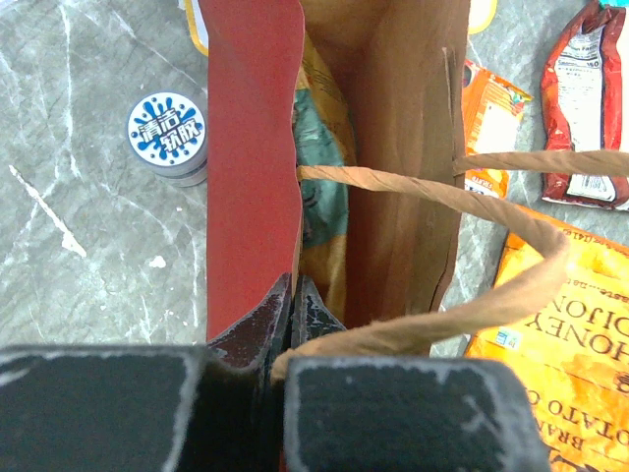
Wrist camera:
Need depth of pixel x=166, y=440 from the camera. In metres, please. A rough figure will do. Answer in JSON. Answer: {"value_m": 0.03}
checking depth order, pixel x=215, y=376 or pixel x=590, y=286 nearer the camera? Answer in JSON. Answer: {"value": "pixel x=215, y=376"}
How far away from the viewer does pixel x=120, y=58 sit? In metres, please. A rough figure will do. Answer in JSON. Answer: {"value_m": 0.36}
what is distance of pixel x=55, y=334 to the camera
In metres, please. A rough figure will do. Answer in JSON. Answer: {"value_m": 0.34}
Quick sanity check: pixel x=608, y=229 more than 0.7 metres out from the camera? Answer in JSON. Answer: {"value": false}
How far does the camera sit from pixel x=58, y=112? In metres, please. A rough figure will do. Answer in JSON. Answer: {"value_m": 0.35}
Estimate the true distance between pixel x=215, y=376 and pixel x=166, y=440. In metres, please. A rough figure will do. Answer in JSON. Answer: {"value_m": 0.01}
